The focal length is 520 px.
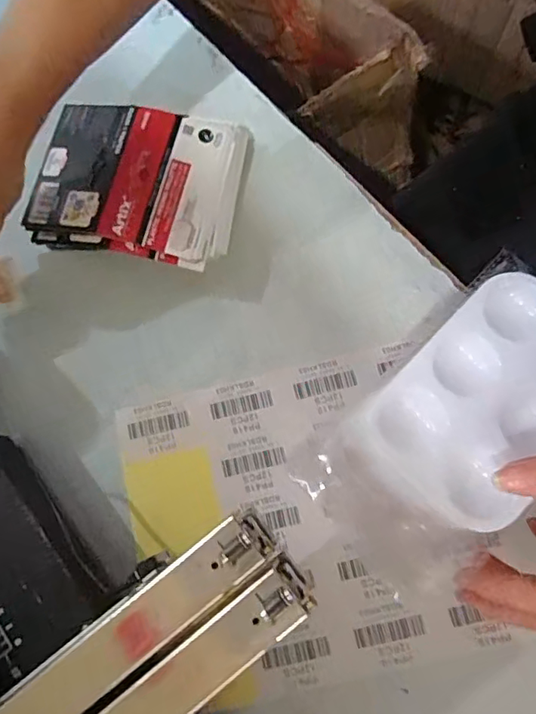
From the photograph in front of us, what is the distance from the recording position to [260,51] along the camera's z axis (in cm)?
78.9

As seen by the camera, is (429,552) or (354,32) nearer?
(429,552)

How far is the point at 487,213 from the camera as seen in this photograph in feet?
1.632

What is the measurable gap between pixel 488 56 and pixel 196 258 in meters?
0.530

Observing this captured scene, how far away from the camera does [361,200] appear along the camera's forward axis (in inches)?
15.56

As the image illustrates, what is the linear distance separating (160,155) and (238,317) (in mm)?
124

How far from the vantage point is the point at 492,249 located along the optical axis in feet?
1.647

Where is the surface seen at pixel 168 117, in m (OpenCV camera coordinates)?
(-0.070, -0.169, 0.370)

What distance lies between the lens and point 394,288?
1.239 feet

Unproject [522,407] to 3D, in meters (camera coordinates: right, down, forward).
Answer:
(0.128, 0.026, 0.263)

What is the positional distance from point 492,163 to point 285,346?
28.1cm

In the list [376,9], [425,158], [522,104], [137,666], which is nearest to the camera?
[137,666]

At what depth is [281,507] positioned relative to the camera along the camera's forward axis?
349 millimetres

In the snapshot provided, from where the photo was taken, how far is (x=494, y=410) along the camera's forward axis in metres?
0.264

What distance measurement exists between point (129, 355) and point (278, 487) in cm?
14.3

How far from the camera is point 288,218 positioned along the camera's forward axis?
0.395 meters

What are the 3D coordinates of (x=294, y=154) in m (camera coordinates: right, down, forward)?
(0.021, -0.157, 0.407)

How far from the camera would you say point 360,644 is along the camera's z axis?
0.326m

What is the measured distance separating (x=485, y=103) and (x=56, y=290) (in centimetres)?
62.6

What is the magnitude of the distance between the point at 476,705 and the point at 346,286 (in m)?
0.277

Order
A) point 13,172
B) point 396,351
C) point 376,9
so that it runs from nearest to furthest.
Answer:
point 13,172, point 396,351, point 376,9

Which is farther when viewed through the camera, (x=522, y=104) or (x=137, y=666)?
(x=522, y=104)
